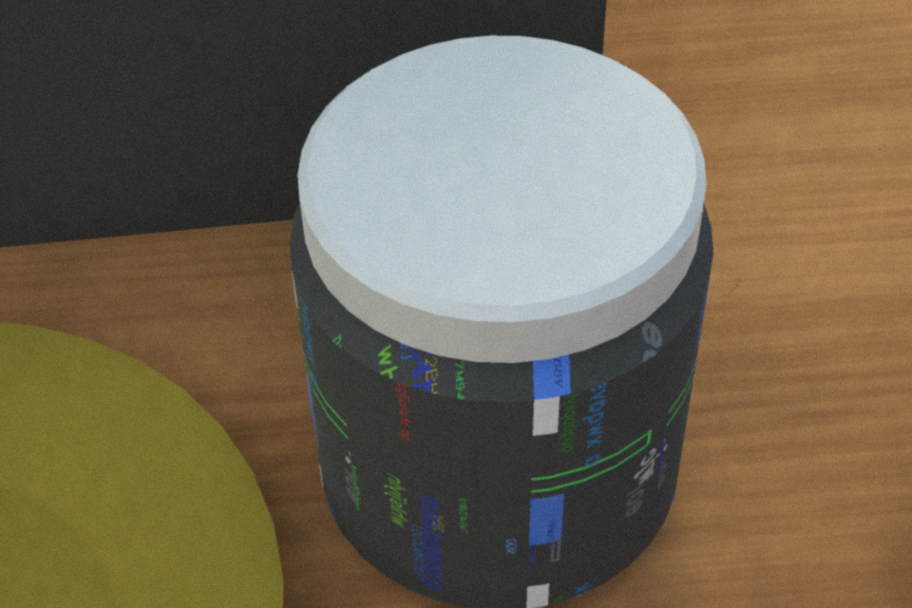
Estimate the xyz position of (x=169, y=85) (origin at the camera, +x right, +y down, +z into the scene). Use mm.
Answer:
(-69, -53, 375)

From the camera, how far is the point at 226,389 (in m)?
0.377

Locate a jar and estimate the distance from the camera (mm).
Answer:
[501, 314], 263 mm

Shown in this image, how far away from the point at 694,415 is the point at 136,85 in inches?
6.14

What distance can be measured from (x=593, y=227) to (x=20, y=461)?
0.156 meters

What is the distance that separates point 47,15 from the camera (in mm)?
356

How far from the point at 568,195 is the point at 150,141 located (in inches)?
5.77

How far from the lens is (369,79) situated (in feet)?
0.989

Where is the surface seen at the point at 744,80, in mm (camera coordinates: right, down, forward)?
(83, -65, 449)

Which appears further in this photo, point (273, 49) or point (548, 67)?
point (273, 49)

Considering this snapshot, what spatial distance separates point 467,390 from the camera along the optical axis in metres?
0.275

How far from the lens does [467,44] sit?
1.010ft

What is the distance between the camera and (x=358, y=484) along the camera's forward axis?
1.033ft

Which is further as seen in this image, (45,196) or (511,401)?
(45,196)

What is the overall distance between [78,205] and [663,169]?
0.180m

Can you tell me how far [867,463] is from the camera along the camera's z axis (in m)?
0.359

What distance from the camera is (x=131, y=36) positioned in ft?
1.190

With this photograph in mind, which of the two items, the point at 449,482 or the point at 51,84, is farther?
the point at 51,84
